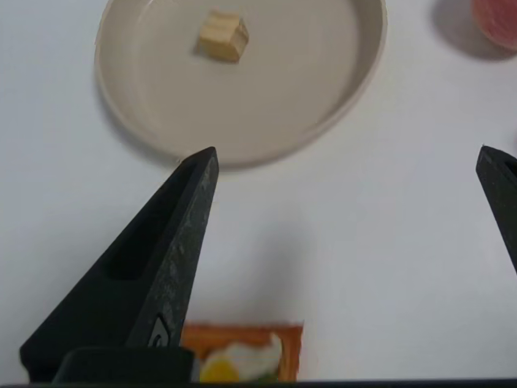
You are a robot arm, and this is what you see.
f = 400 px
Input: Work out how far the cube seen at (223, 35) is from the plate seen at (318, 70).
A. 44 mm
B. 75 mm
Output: B. 75 mm
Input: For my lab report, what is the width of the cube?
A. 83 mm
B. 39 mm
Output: B. 39 mm
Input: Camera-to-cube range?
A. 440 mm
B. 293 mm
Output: B. 293 mm
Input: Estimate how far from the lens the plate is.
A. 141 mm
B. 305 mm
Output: B. 305 mm
